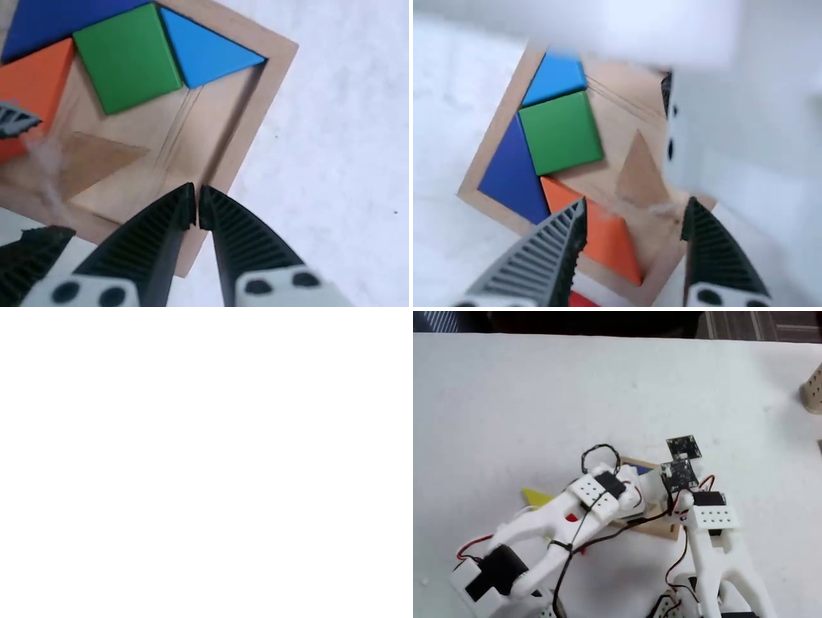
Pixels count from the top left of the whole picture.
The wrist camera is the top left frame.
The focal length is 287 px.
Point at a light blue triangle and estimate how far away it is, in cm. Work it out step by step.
Location: (208, 51)
Endpoints: (187, 84), (214, 31)
Size in pixels = √((214 − 187)² + (84 − 31)²) = 59 px
Real size ≈ 2.4 cm
Depth = focal length × real size ÷ size in pixels = 287 × 2.4 ÷ 59 = 11.7 cm
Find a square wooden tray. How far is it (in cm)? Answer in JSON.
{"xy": [252, 128], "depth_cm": 13.3}
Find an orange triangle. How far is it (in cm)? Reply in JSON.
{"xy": [32, 83], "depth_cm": 12.0}
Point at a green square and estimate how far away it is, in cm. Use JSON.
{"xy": [125, 57], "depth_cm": 11.8}
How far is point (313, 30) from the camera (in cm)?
12.8
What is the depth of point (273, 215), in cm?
14.4
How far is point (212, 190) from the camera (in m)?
0.124
